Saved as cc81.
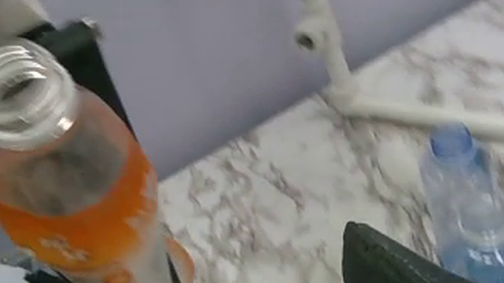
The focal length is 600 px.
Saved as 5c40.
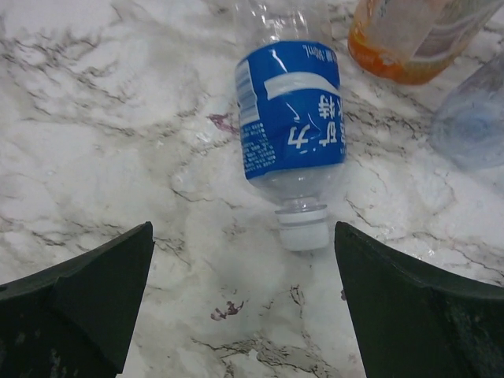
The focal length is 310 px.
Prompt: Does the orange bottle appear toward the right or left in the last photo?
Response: Right.

